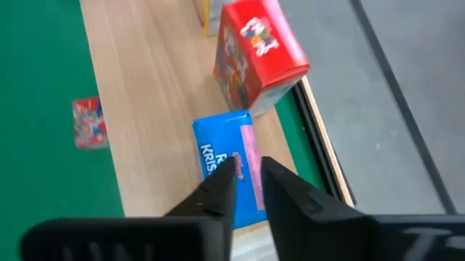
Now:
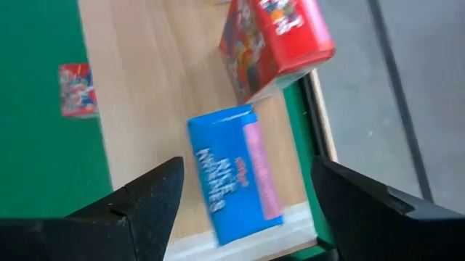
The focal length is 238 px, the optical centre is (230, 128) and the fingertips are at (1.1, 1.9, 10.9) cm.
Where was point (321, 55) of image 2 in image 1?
[298, 70]
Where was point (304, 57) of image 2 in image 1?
[283, 73]
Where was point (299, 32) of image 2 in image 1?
[276, 52]
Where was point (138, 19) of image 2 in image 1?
[140, 55]
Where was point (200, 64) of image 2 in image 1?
[198, 89]
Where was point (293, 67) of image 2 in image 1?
[274, 82]
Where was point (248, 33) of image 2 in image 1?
[235, 58]
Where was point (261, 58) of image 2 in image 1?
[247, 77]
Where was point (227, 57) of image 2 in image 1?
[221, 81]
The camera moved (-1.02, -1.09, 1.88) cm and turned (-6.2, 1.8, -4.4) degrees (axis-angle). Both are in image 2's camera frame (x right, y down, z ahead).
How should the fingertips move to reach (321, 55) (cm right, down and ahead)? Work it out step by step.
Same point in image 1: (298, 70)
Lens distortion: small
Without the rotation = (298, 70) rotated by (6.2, -1.8, 4.4) degrees = (297, 48)
Disparity in x = 297 - 321 = -24 px
Pixels from centre = 297 - 230 = 67 px
Depth = (focal length × move right - pixels from centre × move ahead) / disparity = (238 × (-1.02) - 67 × 1.88) / (-24) = (-242.76 - 125.96) / (-24) = -368.72 / (-24) = 15.4 cm
Right of the camera = (x - centre x) × depth / focal length = (321 - 230) × 15.4 / 238 = 5.9 cm
Down from the camera = (y - centre y) × depth / focal length = (55 - 128) × 15.4 / 238 = -4.7 cm
From the fingertips = (right, down, depth) - fingertips = (5.9, -4.7, 15.4) - (1.1, 1.9, 10.9) = (4.8, -6.6, 4.5) cm
If I closed now, would that point be between the fingertips? no
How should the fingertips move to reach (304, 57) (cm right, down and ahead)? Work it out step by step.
Same point in image 1: (283, 73)
Lens distortion: small
Without the rotation = (283, 73) rotated by (6.2, -1.8, 4.4) degrees = (282, 50)
Disparity in x = 282 - 304 = -22 px
Pixels from centre = 282 - 230 = 52 px
Depth = (focal length × move right - pixels from centre × move ahead) / disparity = (238 × (-1.02) - 52 × 1.88) / (-22) = (-242.76 - 97.76) / (-22) = -340.52 / (-22) = 15.5 cm
Right of the camera = (x - centre x) × depth / focal length = (304 - 230) × 15.5 / 238 = 4.8 cm
Down from the camera = (y - centre y) × depth / focal length = (57 - 128) × 15.5 / 238 = -4.6 cm
From the fingertips = (right, down, depth) - fingertips = (4.8, -4.6, 15.5) - (1.1, 1.9, 10.9) = (3.7, -6.5, 4.6) cm
If I closed now, would that point be between the fingertips? no
